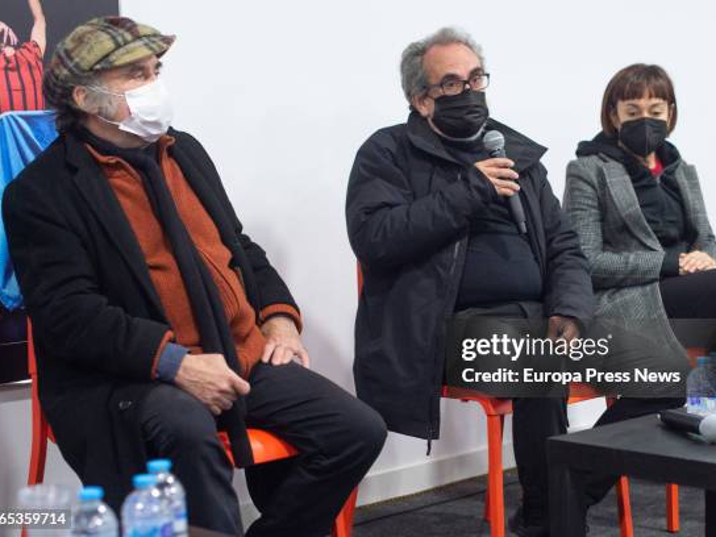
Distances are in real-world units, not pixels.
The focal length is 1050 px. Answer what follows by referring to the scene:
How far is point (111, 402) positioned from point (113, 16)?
38.2 inches

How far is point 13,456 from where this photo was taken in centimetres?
250

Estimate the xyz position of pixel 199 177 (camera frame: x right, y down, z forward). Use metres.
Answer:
(-0.36, -0.21, 2.40)

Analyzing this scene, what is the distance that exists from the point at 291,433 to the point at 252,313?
0.30m

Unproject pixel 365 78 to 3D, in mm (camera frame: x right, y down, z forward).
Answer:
(23, -610, 3361)

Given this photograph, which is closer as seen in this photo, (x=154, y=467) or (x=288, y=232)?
(x=154, y=467)

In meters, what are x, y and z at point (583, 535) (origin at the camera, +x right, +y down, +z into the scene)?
(0.44, 0.52, 2.02)

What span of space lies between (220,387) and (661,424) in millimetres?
893

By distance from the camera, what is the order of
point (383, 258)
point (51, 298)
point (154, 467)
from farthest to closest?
point (383, 258) → point (51, 298) → point (154, 467)

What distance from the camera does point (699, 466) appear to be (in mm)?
1774

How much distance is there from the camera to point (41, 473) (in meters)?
2.33

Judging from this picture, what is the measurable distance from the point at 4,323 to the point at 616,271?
172cm

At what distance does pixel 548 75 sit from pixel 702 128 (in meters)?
1.10

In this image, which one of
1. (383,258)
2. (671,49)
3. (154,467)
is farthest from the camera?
(671,49)

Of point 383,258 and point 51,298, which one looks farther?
point 383,258

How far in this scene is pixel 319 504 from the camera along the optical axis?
2257mm

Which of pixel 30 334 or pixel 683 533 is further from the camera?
pixel 683 533

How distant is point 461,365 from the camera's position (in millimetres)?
2662

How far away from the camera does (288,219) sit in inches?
122

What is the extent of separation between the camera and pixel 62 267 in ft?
6.83

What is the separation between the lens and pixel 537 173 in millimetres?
2959

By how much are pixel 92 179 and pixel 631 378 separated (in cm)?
160

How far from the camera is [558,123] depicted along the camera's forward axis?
4059mm
